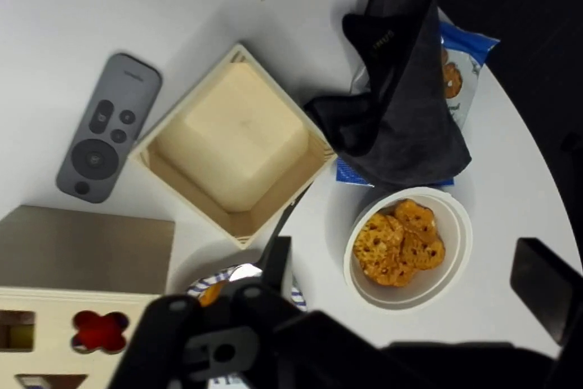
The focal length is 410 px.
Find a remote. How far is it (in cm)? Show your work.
Location: (130, 80)
Endpoints: (78, 198), (139, 61)
Size in pixels = √((139 - 78)² + (198 - 61)²) = 150 px
Actual size ≈ 14.2 cm
Depth = focal length × actual size / size in pixels = 410 × 14.2 / 150 = 38.8 cm
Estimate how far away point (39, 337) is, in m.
0.301
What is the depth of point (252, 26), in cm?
39.0
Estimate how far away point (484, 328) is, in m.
0.612
